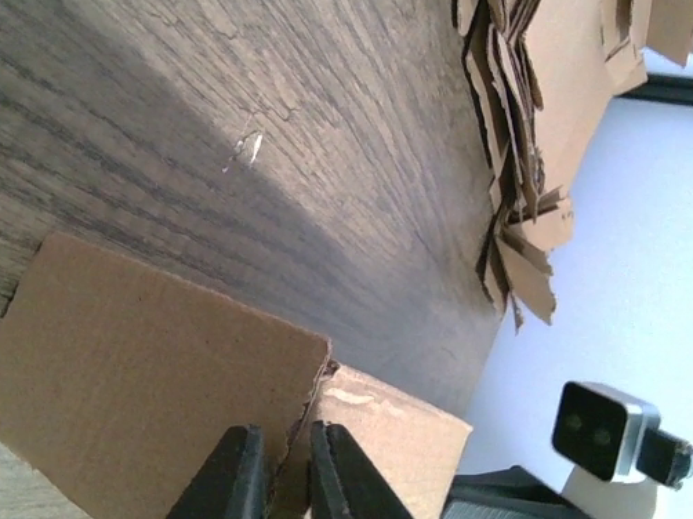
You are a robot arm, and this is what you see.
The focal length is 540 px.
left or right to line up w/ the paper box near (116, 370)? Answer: left
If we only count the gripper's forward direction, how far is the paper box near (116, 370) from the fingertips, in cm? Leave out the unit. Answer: 2.5
